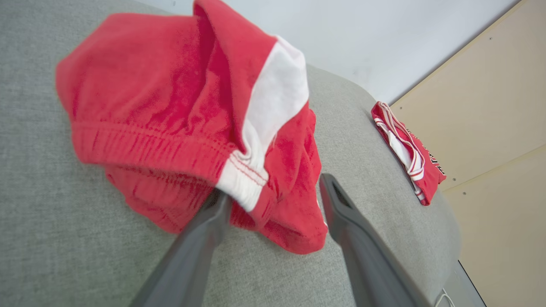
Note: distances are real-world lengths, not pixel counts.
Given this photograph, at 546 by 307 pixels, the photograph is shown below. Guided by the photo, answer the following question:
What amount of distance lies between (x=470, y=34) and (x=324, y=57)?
0.794 metres

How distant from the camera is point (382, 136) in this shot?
16.57 inches

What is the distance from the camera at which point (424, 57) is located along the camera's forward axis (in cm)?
101.5

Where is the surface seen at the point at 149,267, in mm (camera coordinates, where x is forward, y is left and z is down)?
(111, 64, 60)

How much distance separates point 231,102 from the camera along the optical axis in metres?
0.093

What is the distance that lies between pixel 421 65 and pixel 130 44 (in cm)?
133.3

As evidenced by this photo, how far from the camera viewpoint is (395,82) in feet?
3.696

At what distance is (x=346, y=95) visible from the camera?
46.2cm

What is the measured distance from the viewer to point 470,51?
99.8 cm

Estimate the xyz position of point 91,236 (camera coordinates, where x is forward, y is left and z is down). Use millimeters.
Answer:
(103, 90, 41)

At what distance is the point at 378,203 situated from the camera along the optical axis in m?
0.269

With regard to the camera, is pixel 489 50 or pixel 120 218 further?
pixel 489 50

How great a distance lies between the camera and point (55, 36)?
156 millimetres

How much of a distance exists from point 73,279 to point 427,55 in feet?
4.427

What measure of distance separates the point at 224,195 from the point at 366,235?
54 millimetres

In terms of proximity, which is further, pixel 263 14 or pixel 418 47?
pixel 418 47

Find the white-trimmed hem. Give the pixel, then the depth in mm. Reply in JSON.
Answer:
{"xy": [244, 183], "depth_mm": 89}

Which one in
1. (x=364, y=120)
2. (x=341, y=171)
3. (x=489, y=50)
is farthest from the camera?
(x=489, y=50)
